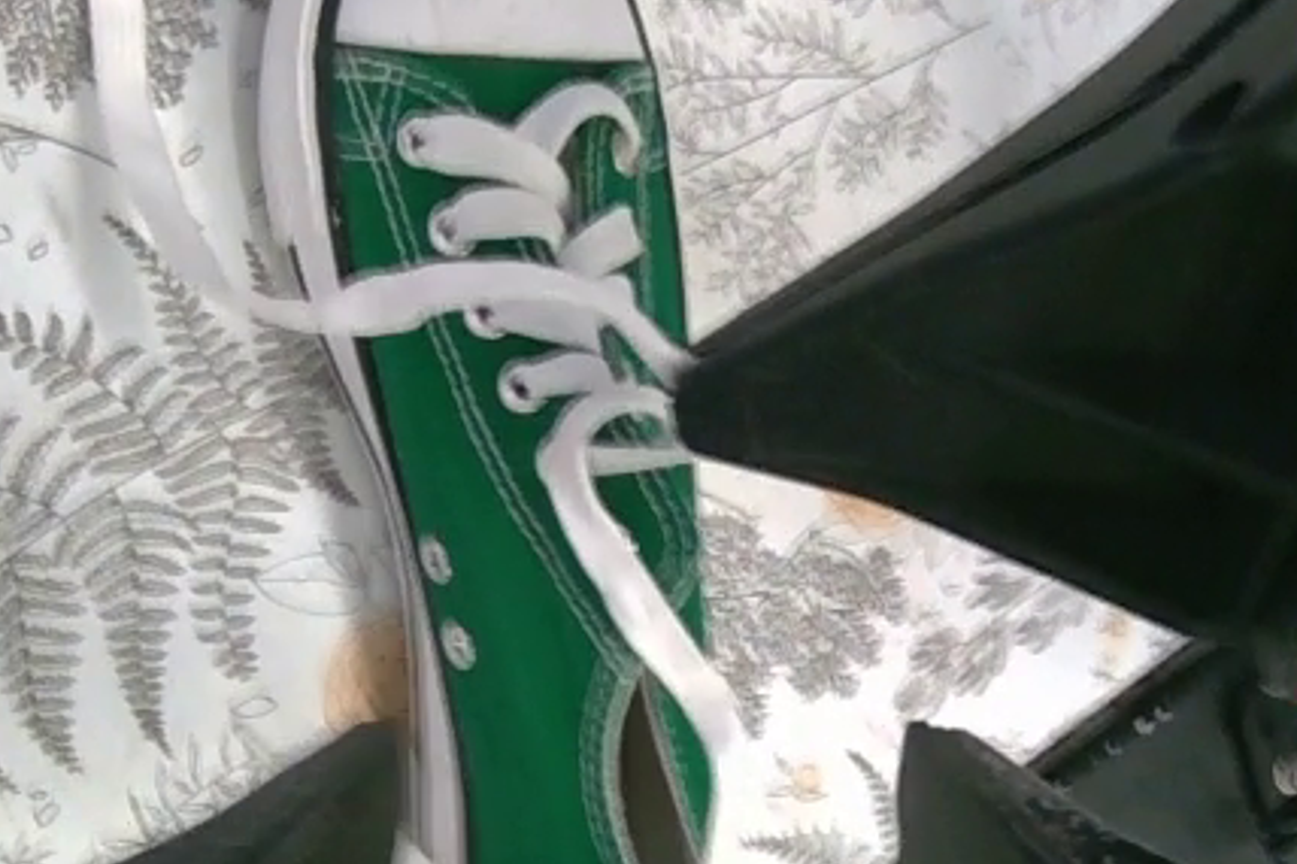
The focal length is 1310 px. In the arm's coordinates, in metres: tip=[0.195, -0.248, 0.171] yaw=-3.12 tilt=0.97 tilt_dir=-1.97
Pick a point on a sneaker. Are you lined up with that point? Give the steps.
Sneaker: at (462, 116)
Going straight down, the gripper lands at: (291, 662)
Offset right in the picture ~ 0.021 m
Offset up in the picture ~ 0.109 m
Picture right, in the arm's axes = (cos(yaw), sin(yaw)) = (cos(-3.12), sin(-3.12)) = (-1.000, -0.022)
Picture up, in the arm's axes = (-sin(yaw), cos(yaw)) = (0.022, -1.000)
Move = offset right * picture right + offset up * picture up = 0.021 * (-1.000, -0.022) + 0.109 * (0.022, -1.000) = (-0.019, -0.109) m
Target = tip + move = (0.195, -0.248) + (-0.019, -0.109) = (0.176, -0.357) m
Distance to move = sqrt((-0.019)**2 + (-0.109)**2) = 0.111 m
Lined up (within 0.02 m)? 0.111 >= 0.02, so no
